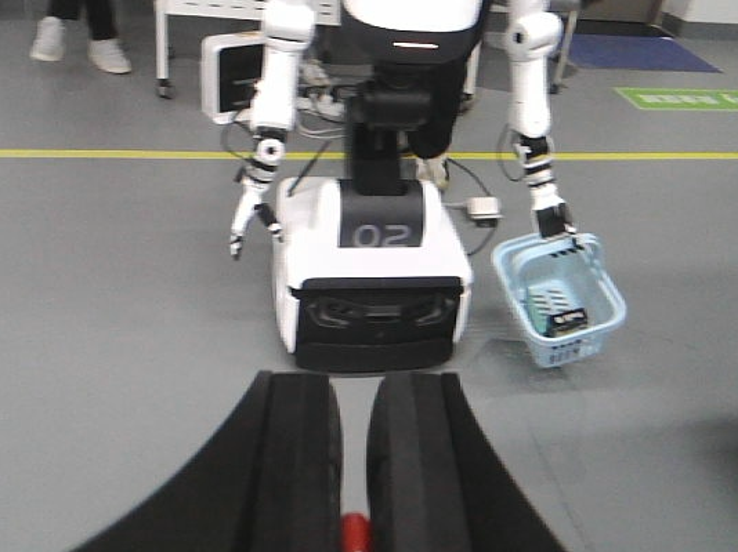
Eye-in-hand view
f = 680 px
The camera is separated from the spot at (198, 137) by 264 cm.
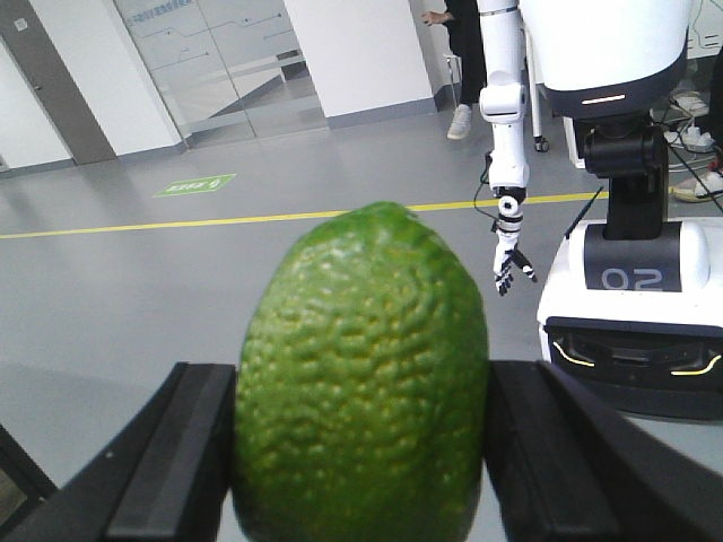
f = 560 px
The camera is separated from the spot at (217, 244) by 341 cm.
